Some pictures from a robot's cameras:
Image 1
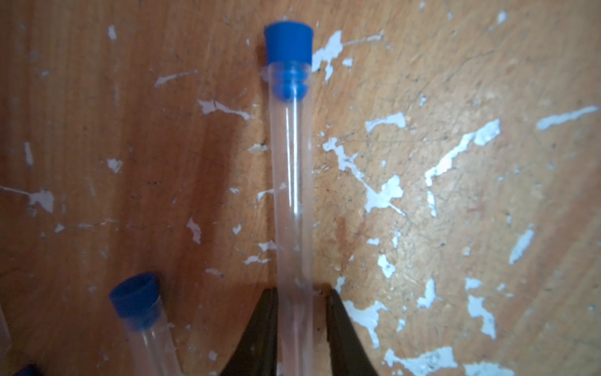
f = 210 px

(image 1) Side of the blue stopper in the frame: left.
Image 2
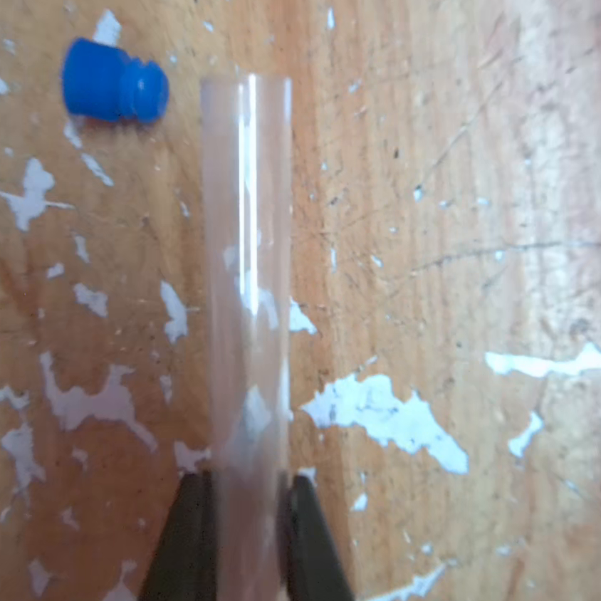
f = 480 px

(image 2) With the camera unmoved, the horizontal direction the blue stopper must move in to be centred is right.
